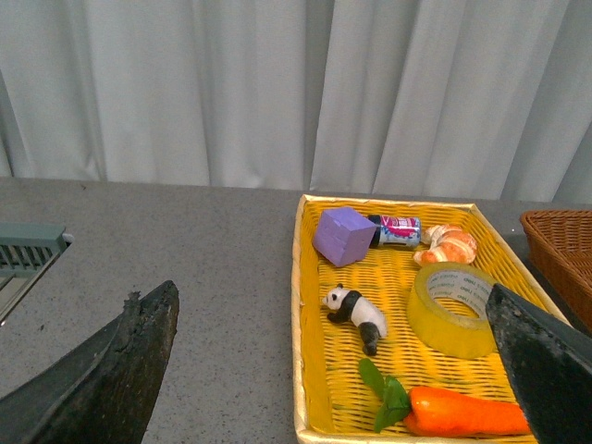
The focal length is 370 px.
Any grey grate in view? Answer yes or no. yes
How far is pixel [426, 330] from where the picture was taken? 16.5 inches
